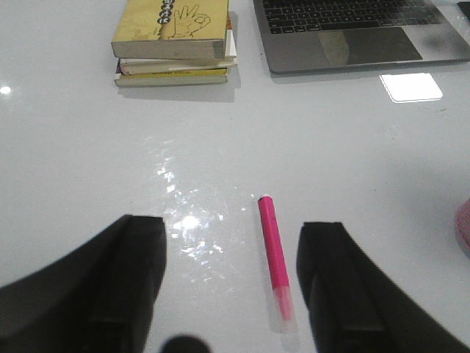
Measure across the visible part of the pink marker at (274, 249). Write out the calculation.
True span ≈ 12.5 cm
Edges: (265, 195), (288, 331)
Span in pixels = √((288 − 265)² + (331 − 195)²) = 138 px
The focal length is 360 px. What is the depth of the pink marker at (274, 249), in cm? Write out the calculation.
Depth = focal length × true span / span in pixels = 360 × 12.5 / 138 = 32.6 cm
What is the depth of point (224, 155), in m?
0.421
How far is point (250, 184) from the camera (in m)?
0.396
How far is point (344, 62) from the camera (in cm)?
51.4
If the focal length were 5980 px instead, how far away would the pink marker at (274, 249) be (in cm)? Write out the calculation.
Depth = focal length × true span / span in pixels = 5980 × 12.5 / 138 = 541.7 cm
